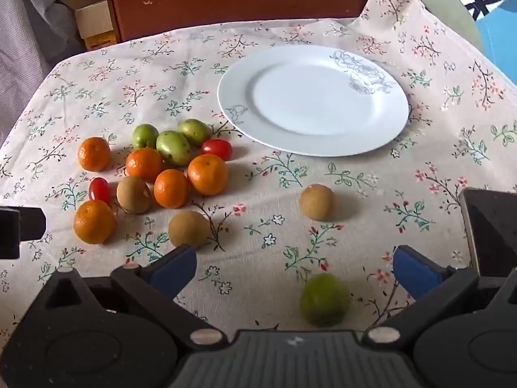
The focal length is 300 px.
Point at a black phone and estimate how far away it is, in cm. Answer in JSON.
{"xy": [500, 234], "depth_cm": 20.8}
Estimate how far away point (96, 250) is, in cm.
19.3
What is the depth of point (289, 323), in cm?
17.3
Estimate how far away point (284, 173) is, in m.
0.25
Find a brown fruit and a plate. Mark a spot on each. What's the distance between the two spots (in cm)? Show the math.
Brown fruit: pixel (317, 199), depth ~ 21.1 cm
Plate: pixel (309, 100), depth ~ 31.8 cm
Difference across the image ~ 9.7 cm
Depth difference = 31.8 - 21.1 = 10.7 cm
Total distance = sqrt(difference across the image**2 + depth difference**2) = sqrt(9.7**2 + 10.7**2) = 14.4 cm
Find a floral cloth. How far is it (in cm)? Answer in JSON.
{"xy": [473, 131], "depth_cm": 27.6}
